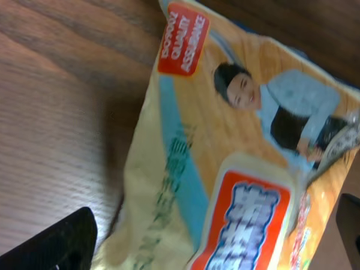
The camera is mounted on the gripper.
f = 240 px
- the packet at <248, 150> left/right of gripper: right
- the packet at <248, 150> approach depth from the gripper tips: 0.6 inches
